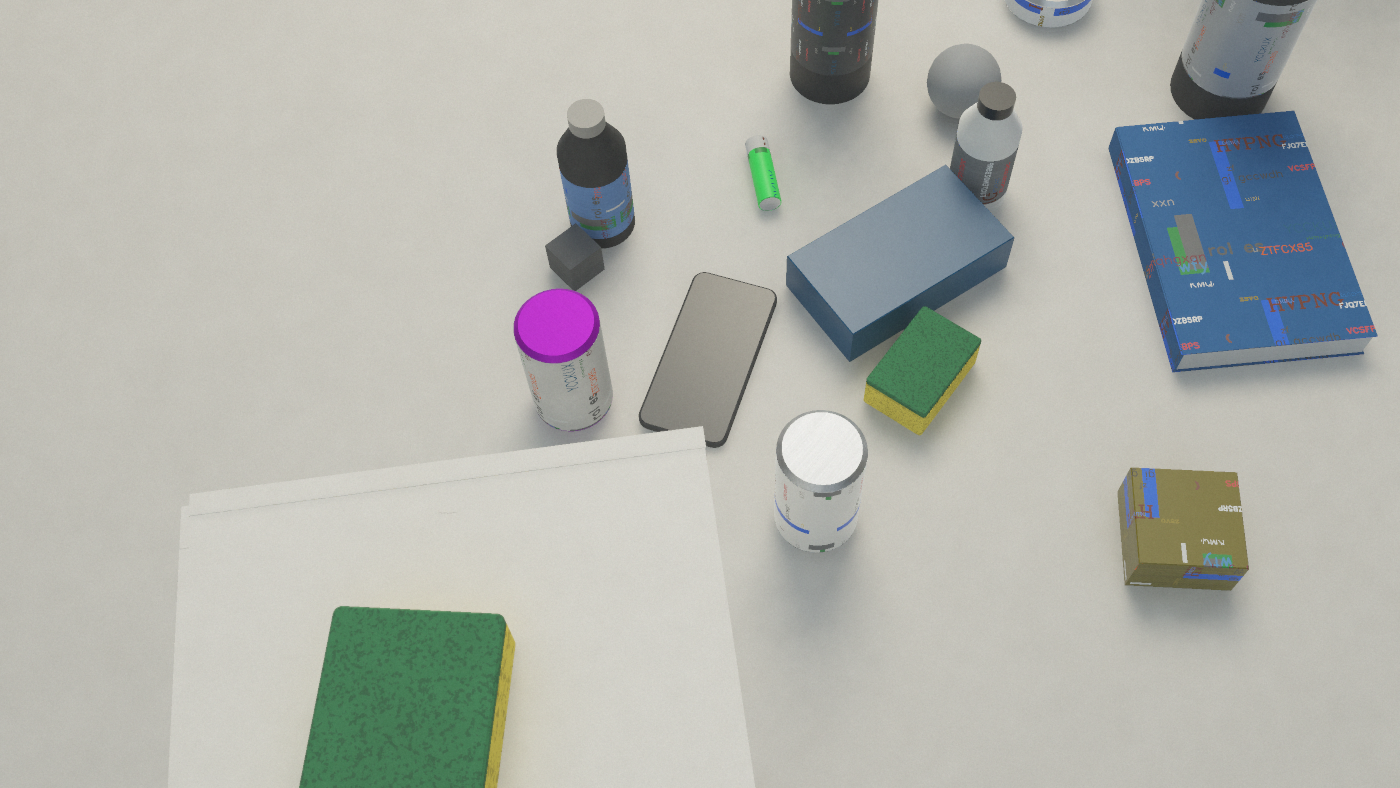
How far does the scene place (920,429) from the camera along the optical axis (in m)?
1.138

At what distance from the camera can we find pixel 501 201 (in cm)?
127.5

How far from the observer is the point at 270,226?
4.166ft

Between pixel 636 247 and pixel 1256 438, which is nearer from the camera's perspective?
pixel 1256 438

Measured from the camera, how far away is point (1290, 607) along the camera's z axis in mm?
1070

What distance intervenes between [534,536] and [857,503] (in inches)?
19.80

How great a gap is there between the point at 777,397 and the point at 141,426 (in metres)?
0.531

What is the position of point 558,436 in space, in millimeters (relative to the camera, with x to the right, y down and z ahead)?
(-116, 35, 1160)

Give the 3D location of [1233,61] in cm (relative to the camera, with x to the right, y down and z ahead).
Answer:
(46.0, -28.6, 121.5)

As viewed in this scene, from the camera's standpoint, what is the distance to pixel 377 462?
115.4 centimetres

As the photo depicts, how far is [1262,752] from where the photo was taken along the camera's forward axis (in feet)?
3.345

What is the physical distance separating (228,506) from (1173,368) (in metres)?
0.822

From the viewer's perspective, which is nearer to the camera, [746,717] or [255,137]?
[746,717]

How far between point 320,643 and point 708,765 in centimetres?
16.4

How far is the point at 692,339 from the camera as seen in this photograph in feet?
3.904

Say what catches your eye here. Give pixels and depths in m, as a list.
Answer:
- box (897, 261): 1.175 m

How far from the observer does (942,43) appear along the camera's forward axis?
1345 mm

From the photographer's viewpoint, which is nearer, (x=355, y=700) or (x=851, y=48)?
(x=355, y=700)
